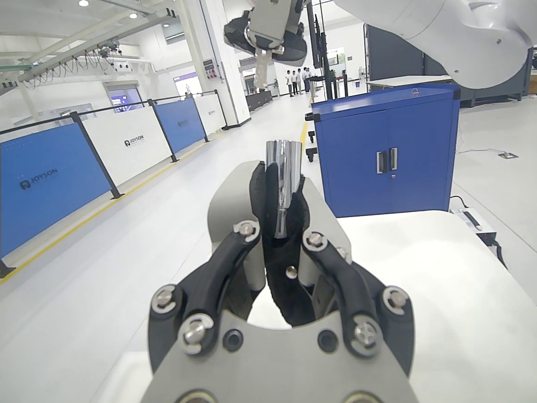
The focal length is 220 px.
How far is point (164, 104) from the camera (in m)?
4.030
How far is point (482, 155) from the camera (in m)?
2.035
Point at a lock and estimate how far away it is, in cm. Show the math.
Location: (282, 177)
Opposite edges: (280, 238), (284, 140)
Apparent span = sqrt((284 - 280)^2 + (238 - 140)^2) = 98 px
Actual span ≈ 5.0 cm
Distance = focal length * actual span / apparent span = 220 * 5.0 / 98 = 11.2 cm
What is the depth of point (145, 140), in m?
3.544
